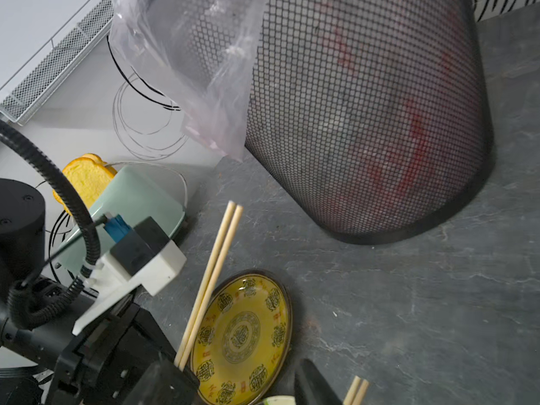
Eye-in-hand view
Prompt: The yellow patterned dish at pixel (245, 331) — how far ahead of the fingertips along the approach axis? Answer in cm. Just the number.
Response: 16

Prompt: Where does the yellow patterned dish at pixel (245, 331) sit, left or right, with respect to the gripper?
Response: right

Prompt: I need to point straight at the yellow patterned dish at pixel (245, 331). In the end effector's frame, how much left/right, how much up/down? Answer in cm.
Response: 1 to the right and 16 down

